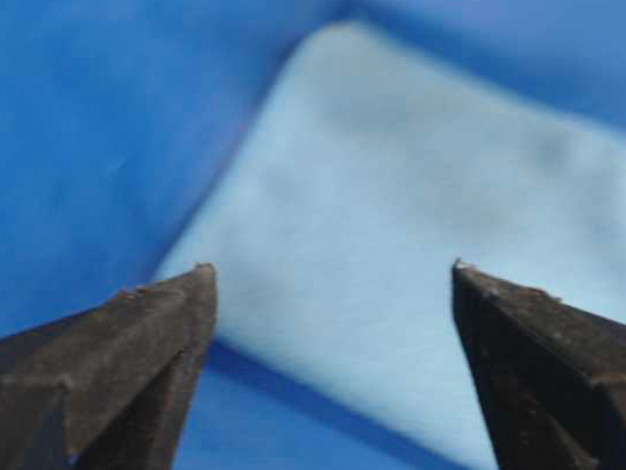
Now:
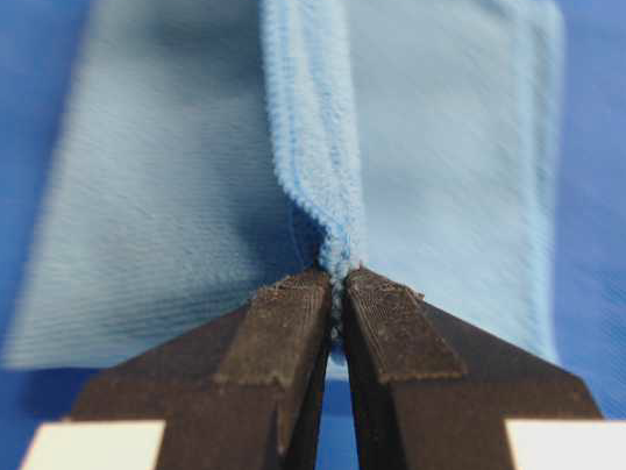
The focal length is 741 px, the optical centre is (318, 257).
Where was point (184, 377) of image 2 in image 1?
on the gripper
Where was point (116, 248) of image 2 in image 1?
hidden
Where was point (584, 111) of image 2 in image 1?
out of view
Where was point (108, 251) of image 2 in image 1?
hidden
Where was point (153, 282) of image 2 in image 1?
hidden
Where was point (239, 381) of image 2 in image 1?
on the gripper
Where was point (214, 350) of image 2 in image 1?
on the gripper
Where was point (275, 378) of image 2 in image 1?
on the gripper
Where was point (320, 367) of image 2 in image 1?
on the gripper
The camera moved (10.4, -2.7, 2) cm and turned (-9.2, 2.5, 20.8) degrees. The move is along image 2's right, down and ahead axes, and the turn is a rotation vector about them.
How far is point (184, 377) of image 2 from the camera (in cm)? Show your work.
In image 1: it moves with the camera, so can't triangulate
Estimated depth ~ 9.5 cm
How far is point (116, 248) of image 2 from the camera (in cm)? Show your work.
In image 1: hidden, so can't triangulate
Estimated depth ~ 21.0 cm
